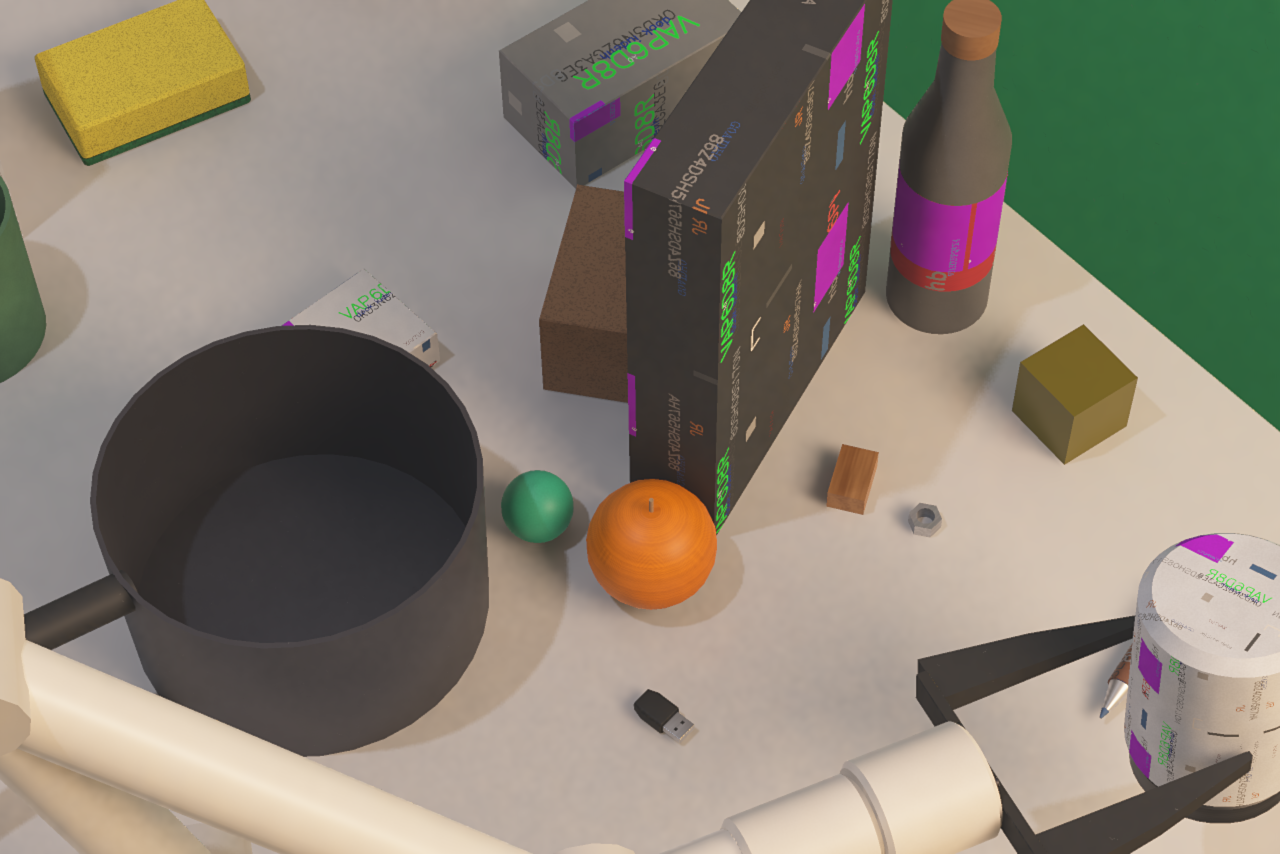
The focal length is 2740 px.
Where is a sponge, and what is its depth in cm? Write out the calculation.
Position in the image: (142, 79)
Opposite edges: (55, 113), (231, 43)
Apparent size = √((231 - 55)² + (113 - 43)²) = 189 px
Actual size ≈ 11.5 cm
Depth = focal length · actual size / apparent size = 2740 · 11.5 / 189 = 166.7 cm
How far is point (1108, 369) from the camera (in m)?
1.52
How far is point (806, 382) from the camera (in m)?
1.56
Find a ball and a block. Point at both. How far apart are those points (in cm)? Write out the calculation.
Ball: at (537, 506), depth ≈ 148.2 cm
Block: at (1074, 394), depth ≈ 151.0 cm
Gap in the image plane ≈ 30.1 cm
Depth gap = 151.0 - 148.2 = 2.8 cm
Total distance = √(gap in the image plane² + depth gap²) = √(30.1² + 2.8²) = 30.2 cm
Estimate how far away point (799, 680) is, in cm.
145.9
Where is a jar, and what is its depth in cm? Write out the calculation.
Position in the image: (1208, 670)
Opposite edges: (1202, 535), (1202, 821)
Apparent size = 821 - 535 = 286 px
Actual size ≈ 13.8 cm
Depth = focal length · actual size / apparent size = 2740 · 13.8 / 286 = 132.2 cm
